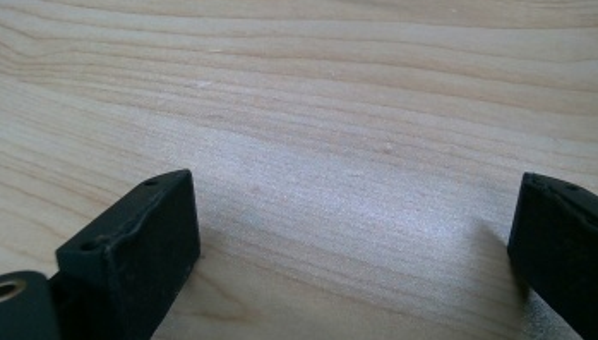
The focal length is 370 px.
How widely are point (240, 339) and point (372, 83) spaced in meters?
0.087

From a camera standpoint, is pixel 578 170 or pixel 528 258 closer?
pixel 528 258

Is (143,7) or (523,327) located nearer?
(523,327)

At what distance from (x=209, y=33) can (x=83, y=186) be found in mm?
68

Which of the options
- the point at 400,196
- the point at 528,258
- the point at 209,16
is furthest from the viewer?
the point at 209,16

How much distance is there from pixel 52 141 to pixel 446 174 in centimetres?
12.2

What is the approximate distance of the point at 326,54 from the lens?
13.2 cm

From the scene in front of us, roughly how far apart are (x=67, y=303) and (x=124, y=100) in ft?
0.272

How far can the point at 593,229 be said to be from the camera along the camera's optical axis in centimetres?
6.2

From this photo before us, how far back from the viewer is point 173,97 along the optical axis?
12.7cm

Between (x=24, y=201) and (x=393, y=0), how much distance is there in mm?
141

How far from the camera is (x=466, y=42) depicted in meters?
0.131

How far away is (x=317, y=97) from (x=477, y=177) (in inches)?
2.19

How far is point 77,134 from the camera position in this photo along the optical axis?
4.79 inches

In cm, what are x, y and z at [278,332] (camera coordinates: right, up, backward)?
(-0.5, -4.0, -9.1)

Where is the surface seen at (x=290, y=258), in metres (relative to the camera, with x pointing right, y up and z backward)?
(-0.002, -0.024, -0.099)

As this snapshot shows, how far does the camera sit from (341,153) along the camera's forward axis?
113 millimetres

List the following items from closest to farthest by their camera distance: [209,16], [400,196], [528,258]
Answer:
1. [528,258]
2. [400,196]
3. [209,16]

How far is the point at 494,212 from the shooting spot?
10.1 centimetres

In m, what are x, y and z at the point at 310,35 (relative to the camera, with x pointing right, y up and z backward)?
(0.005, 0.049, -0.137)

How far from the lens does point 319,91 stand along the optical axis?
12.4cm

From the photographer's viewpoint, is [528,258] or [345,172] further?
[345,172]

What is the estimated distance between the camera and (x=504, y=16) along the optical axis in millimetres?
137
